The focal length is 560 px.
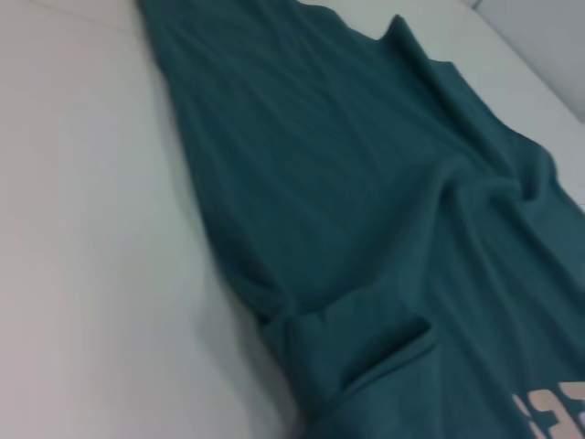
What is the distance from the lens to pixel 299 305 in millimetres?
255

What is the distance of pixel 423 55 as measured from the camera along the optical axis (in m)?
0.603

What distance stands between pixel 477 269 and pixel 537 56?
2.700 ft

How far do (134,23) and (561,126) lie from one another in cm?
70.4

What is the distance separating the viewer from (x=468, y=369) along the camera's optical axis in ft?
0.996

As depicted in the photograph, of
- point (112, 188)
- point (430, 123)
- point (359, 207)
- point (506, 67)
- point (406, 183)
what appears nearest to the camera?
point (112, 188)

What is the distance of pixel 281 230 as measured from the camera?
11.77 inches

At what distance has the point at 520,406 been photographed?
12.00 inches

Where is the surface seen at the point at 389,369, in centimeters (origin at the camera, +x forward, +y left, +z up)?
(24.8, -4.6, -6.5)

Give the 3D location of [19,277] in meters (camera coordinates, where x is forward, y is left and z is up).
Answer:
(0.203, 0.096, -0.020)

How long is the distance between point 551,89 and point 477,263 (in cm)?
77.3

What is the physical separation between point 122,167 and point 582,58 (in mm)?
971

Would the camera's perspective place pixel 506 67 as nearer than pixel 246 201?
No

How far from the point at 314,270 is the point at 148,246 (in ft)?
0.294

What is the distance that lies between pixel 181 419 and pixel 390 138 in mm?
328

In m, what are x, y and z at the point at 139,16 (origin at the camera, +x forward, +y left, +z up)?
(0.391, 0.102, 0.144)

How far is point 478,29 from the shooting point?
104.0cm

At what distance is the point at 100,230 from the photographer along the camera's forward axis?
0.238 m

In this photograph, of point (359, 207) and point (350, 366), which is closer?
point (350, 366)

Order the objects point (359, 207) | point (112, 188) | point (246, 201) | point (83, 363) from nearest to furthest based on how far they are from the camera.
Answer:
point (83, 363)
point (112, 188)
point (246, 201)
point (359, 207)

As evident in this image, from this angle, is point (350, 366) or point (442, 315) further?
point (442, 315)

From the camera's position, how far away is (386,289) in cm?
28.2

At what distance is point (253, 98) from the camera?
1.267 ft
